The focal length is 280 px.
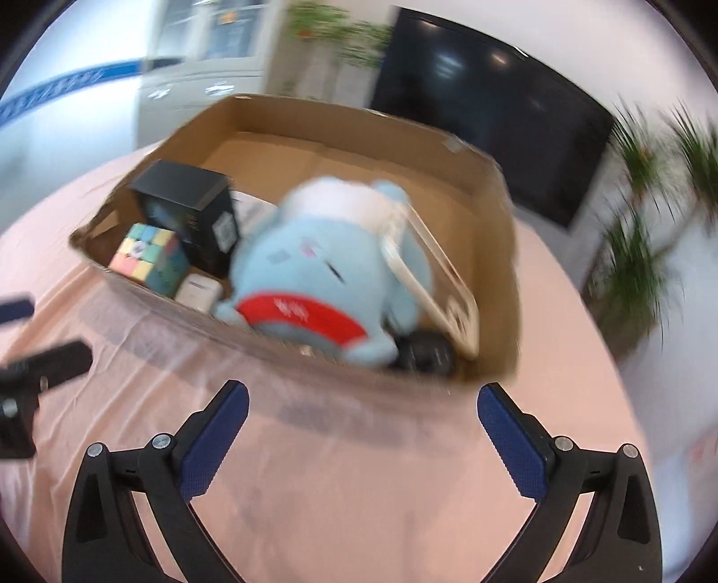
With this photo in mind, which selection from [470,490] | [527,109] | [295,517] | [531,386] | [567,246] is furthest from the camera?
[567,246]

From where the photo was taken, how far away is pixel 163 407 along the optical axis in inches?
7.88

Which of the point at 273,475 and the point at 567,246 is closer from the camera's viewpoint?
the point at 273,475

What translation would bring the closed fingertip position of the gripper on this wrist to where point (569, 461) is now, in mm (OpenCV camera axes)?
(56, 8, -80)

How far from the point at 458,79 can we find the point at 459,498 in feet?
3.806

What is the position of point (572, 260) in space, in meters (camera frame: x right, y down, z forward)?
(1.097, -0.198, 1.112)

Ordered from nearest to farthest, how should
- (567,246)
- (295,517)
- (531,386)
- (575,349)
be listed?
(295,517), (531,386), (575,349), (567,246)

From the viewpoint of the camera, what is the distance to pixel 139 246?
21.6 centimetres

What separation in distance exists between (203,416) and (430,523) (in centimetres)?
22.9

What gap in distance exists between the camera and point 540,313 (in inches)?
17.87

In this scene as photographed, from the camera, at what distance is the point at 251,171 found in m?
0.377

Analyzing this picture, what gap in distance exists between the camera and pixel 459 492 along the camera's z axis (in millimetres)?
209

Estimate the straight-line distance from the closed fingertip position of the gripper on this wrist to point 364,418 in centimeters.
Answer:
14.5

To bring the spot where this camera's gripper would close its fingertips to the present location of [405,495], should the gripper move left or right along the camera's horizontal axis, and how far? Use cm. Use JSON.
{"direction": "right", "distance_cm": 4.0}

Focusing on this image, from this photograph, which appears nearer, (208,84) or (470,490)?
(470,490)

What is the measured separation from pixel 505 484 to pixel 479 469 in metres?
0.040

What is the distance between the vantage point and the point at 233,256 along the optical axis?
0.283m

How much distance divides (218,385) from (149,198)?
0.204m

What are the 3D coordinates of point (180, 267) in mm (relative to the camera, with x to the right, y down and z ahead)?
(-198, -35, 259)

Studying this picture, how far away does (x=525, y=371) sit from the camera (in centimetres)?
33.9

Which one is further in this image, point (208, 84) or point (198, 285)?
point (208, 84)

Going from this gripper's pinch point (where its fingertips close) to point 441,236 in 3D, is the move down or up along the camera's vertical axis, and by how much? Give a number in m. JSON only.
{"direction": "up", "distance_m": 0.128}

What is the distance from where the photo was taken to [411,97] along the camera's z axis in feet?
2.701

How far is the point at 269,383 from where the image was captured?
253mm

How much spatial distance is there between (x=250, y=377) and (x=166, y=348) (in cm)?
10.5

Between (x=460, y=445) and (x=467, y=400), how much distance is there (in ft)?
0.188

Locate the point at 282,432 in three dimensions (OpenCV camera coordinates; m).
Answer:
(-0.070, 0.120, 0.222)
